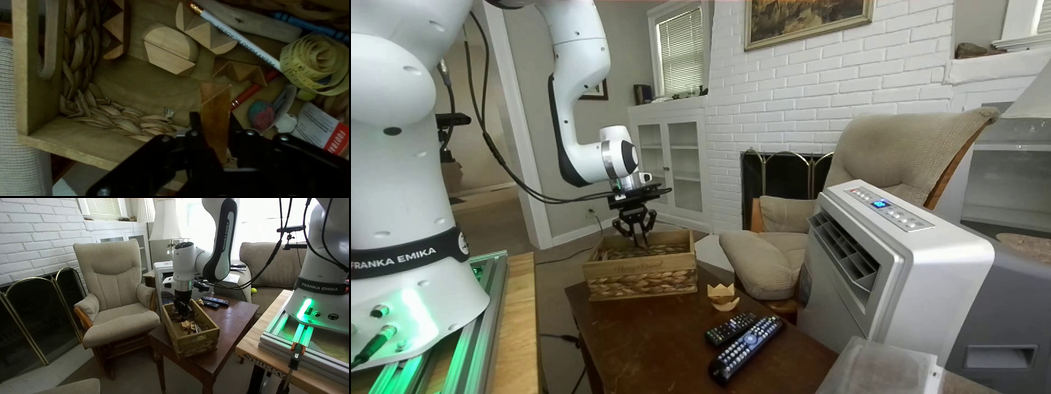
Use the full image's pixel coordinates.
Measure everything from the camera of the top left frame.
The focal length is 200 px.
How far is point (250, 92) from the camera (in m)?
0.24
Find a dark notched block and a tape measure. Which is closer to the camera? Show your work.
Dark notched block: pixel (242, 71), depth: about 22.7 cm
Tape measure: pixel (310, 65), depth: about 18.9 cm
Comparison: 18.9 < 22.7
Closer to the camera: tape measure
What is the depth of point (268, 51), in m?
0.23
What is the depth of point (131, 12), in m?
0.24
